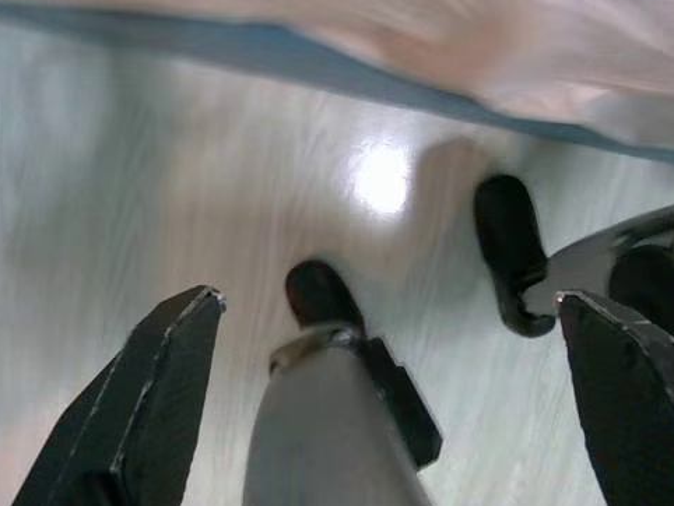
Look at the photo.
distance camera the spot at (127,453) Roughly 7.0 centimetres.
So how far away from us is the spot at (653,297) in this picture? Roughly 33.2 centimetres.
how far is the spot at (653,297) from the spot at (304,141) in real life Roughly 39.2 centimetres.
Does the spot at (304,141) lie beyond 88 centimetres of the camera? No.
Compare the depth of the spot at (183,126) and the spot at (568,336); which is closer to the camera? The spot at (568,336).
